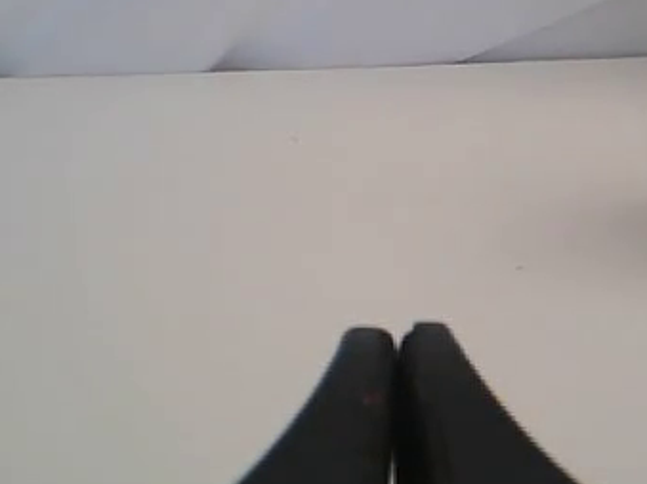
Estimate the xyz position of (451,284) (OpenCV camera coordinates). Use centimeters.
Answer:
(6.4, 2.2, 46.9)

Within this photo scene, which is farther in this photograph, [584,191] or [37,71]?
[37,71]

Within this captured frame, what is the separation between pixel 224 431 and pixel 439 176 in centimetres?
23.1

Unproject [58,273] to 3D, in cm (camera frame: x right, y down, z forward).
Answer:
(-13.8, 1.6, 50.5)

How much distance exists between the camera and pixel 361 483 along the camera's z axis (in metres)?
0.081

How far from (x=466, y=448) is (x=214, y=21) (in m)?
0.638

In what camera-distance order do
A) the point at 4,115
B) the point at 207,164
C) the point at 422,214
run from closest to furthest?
the point at 422,214, the point at 207,164, the point at 4,115

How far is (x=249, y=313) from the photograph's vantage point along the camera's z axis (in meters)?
0.462

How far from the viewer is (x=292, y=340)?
44.3 cm

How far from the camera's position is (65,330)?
0.464m

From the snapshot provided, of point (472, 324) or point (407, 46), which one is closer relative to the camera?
point (472, 324)

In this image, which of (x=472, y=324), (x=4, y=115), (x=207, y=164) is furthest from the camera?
(x=4, y=115)

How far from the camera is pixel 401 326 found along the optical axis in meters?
0.445

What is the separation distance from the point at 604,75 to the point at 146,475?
45.0 cm

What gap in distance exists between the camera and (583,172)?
1.823 feet

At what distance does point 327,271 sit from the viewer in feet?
1.601

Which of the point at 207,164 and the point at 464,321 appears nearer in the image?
the point at 464,321

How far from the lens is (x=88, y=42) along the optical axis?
0.706 meters

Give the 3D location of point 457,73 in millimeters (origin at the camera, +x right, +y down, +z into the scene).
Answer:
(99, -126, 687)

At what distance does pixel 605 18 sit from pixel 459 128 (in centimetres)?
16.3

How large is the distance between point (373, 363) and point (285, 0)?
0.599 m

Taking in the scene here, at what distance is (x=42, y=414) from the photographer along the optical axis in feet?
1.364

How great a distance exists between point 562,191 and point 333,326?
17.6 cm
